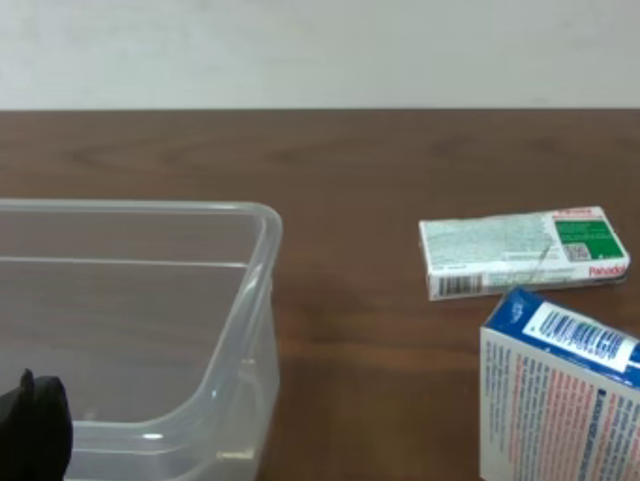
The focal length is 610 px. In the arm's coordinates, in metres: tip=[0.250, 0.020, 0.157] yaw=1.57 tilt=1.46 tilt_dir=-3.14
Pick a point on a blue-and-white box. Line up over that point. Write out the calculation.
Blue-and-white box: pixel (597, 418)
Going straight down, the gripper lands: below the picture
Gap right in the picture ≈ 0.067 m
Gap up in the picture ≈ 0.072 m
Picture right, in the arm's axes = (cos(yaw), sin(yaw)) = (cos(1.57), sin(1.57)) = (0.001, 1.000)
Picture up, in the arm's axes = (-sin(yaw), cos(yaw)) = (-1.000, 0.001)
Move = gap right × picture right + gap up × picture up = 0.067 × (0.001, 1.000) + 0.072 × (-1.000, 0.001) = (-0.072, 0.067) m
Target = tip + move = (0.250, 0.020) + (-0.072, 0.067) = (0.178, 0.087) m
Distance to move = √((-0.072)² + 0.067²) = 0.098 m
Already lined up (within 0.02 m)? 0.098 ≥ 0.02, so no
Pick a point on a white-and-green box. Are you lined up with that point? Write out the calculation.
White-and-green box: pixel (526, 254)
Going straight down, the gripper lands: below the picture
Gap right in the picture ≈ 0.081 m
Gap up in the picture ≈ 0.235 m
Picture right, in the arm's axes = (cos(yaw), sin(yaw)) = (cos(1.57), sin(1.57)) = (0.001, 1.000)
Picture up, in the arm's axes = (-sin(yaw), cos(yaw)) = (-1.000, 0.001)
Move = gap right × picture right + gap up × picture up = 0.081 × (0.001, 1.000) + 0.235 × (-1.000, 0.001) = (-0.235, 0.081) m
Target = tip + move = (0.250, 0.020) + (-0.235, 0.081) = (0.015, 0.101) m
Distance to move = √((-0.235)² + 0.081²) = 0.249 m
Lined up (within 0.02 m)? 0.249 ≥ 0.02, so no
